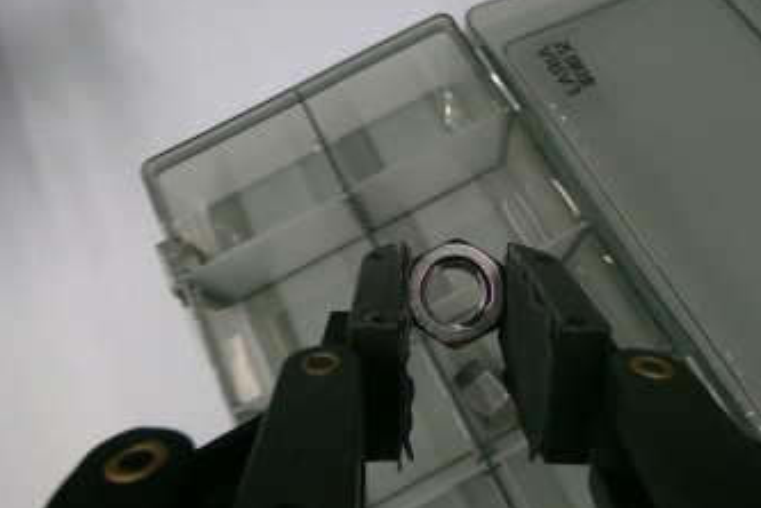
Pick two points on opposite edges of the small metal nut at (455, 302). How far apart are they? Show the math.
Real size ≈ 2.1 cm
Endpoints: (455, 241), (455, 346)
Size in the image = 346 − 241 = 105 px
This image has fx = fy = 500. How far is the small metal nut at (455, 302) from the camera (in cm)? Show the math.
Distance = focal length × real size / size in the image = 500 × 2.1 / 105 = 10.0 cm
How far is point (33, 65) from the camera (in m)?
0.261
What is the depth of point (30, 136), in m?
0.247
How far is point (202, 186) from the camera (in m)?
0.206
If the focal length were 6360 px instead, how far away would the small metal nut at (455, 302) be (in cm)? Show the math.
Distance = focal length × real size / size in the image = 6360 × 2.1 / 105 = 127.2 cm
